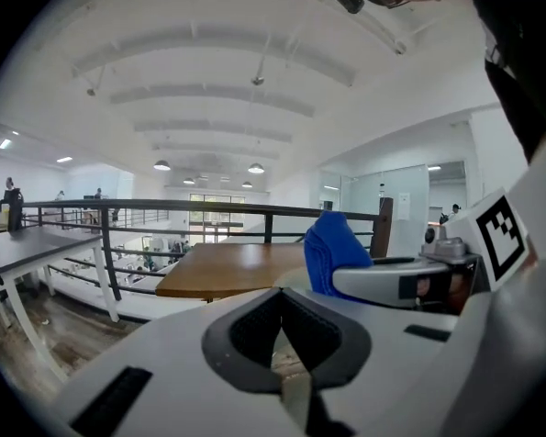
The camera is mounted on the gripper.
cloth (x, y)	<334, 252>
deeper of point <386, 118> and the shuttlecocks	No shuttlecocks in view
